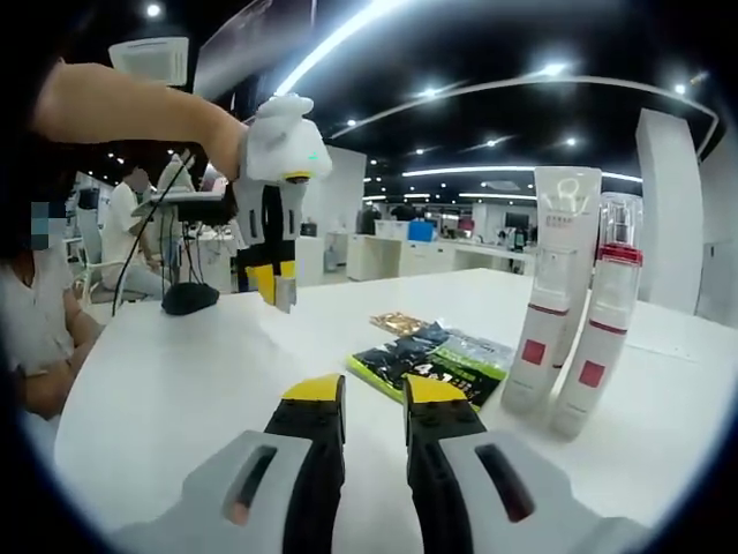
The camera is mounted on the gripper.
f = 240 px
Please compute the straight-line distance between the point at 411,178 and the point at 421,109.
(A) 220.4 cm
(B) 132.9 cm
A
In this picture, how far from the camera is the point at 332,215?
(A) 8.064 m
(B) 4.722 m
B
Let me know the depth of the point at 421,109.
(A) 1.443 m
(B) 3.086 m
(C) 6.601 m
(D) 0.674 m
B
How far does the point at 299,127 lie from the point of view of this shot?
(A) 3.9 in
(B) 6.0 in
B
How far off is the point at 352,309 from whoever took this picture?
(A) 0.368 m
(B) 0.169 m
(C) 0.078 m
A
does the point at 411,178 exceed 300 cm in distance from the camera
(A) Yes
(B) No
A
